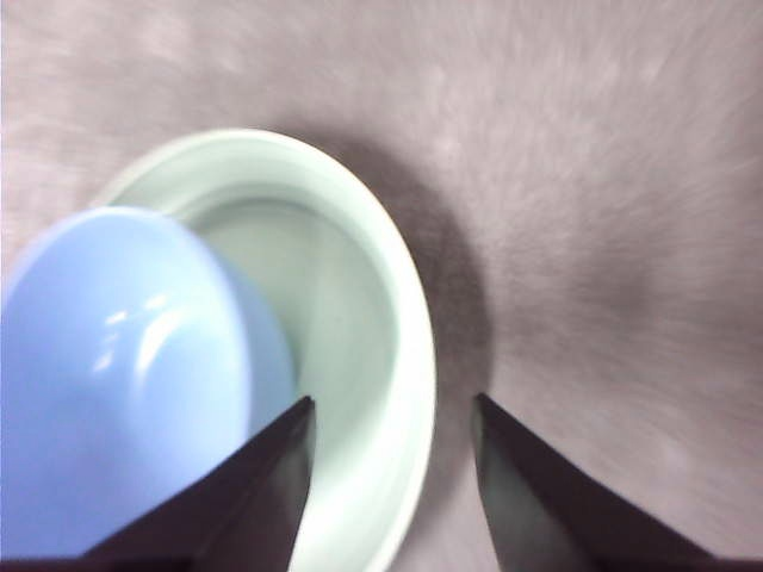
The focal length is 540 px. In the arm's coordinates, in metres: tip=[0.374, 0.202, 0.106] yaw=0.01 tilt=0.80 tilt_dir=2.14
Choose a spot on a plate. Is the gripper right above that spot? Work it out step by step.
Plate: pixel (359, 309)
Spot straight below the gripper: (494, 423)
Offset right in the image ~ -0.044 m
Offset up in the image ~ 0.040 m
Image right, in the arm's axes = (cos(yaw), sin(yaw)) = (cos(0.01), sin(0.01)) = (1.000, 0.010)
Image up, in the arm's axes = (-sin(yaw), cos(yaw)) = (-0.010, 1.000)
Move = offset right * image right + offset up * image up = -0.044 * (1.000, 0.010) + 0.040 * (-0.010, 1.000) = (-0.044, 0.040) m
New position = tip + move = (0.374, 0.202) + (-0.044, 0.040) = (0.330, 0.242) m
Distance to move = sqrt((-0.044)**2 + 0.040**2) = 0.059 m
Lined up (within 0.02 m)? 0.059 >= 0.02, so no
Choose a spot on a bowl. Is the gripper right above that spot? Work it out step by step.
Bowl: pixel (121, 368)
Spot straight below the gripper: (494, 423)
Offset right in the image ~ -0.153 m
Offset up in the image ~ 0.023 m
Image right, in the arm's axes = (cos(yaw), sin(yaw)) = (cos(0.01), sin(0.01)) = (1.000, 0.010)
Image up, in the arm's axes = (-sin(yaw), cos(yaw)) = (-0.010, 1.000)
Move = offset right * image right + offset up * image up = -0.153 * (1.000, 0.010) + 0.023 * (-0.010, 1.000) = (-0.153, 0.021) m
New position = tip + move = (0.374, 0.202) + (-0.153, 0.021) = (0.221, 0.223) m
Distance to move = sqrt((-0.153)**2 + 0.021**2) = 0.154 m
Lined up (within 0.02 m)? 0.154 >= 0.02, so no
